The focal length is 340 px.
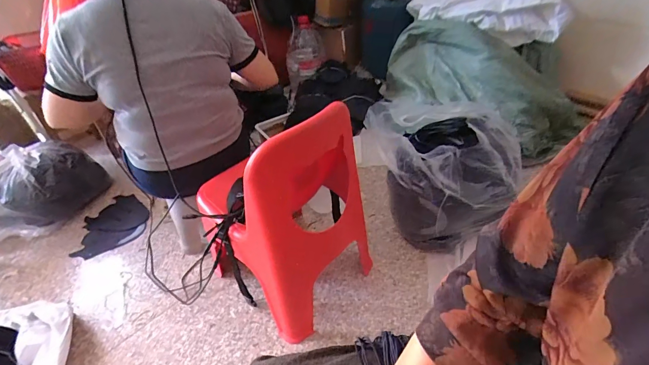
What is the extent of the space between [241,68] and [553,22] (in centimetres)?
128.4

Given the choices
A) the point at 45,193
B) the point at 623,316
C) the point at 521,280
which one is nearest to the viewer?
the point at 623,316

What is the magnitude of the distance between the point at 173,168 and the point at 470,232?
0.898 m

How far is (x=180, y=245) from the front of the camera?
121.1cm

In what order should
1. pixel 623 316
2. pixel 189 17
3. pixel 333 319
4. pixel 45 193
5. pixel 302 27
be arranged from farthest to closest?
pixel 302 27, pixel 45 193, pixel 333 319, pixel 189 17, pixel 623 316

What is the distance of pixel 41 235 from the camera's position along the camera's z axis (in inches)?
51.26

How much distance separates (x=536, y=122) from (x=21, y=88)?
223.1 centimetres

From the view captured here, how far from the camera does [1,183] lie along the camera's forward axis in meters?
1.230

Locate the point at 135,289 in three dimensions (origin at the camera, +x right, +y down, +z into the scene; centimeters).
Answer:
(-60.6, 34.4, 107.7)

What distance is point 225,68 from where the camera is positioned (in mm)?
968

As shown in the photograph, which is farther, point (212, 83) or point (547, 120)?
point (547, 120)

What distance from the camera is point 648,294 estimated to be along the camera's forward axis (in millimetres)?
184

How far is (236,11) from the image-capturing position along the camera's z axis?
229.3 centimetres

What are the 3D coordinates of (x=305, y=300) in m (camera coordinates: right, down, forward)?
(-0.051, 0.313, 0.888)

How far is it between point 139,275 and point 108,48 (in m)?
0.721

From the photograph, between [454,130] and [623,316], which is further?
[454,130]

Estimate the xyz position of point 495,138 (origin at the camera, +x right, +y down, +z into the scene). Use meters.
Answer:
(0.545, -0.141, 1.065)

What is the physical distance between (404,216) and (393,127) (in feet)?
1.316

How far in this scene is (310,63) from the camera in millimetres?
2303

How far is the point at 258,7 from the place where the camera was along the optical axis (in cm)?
224.9

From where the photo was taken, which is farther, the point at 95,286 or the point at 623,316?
the point at 95,286

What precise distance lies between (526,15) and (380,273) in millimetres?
1257

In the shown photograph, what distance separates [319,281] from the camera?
1055 millimetres
